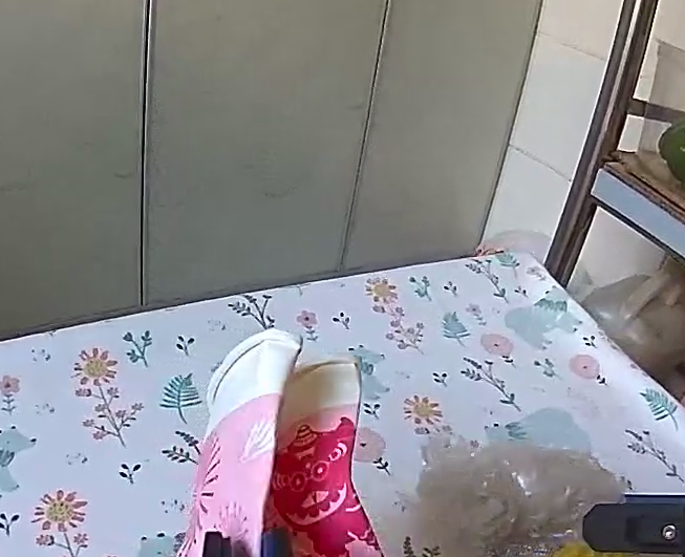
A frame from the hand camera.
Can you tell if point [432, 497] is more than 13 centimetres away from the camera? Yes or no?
Yes
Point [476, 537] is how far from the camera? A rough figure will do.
~26 centimetres
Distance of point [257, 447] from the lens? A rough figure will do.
~13 centimetres
